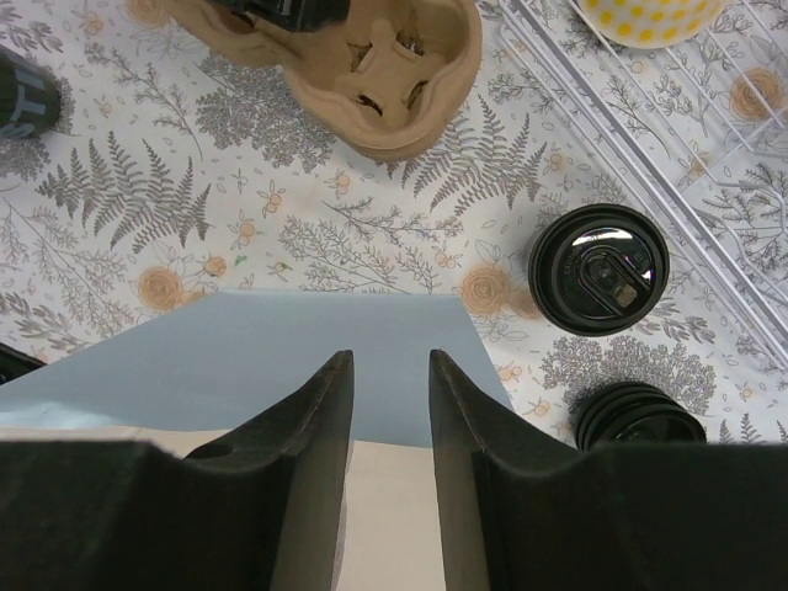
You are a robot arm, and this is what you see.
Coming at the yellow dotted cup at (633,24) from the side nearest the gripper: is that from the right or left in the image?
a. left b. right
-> a. left
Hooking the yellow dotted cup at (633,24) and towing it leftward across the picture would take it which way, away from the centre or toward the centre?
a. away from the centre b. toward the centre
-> b. toward the centre
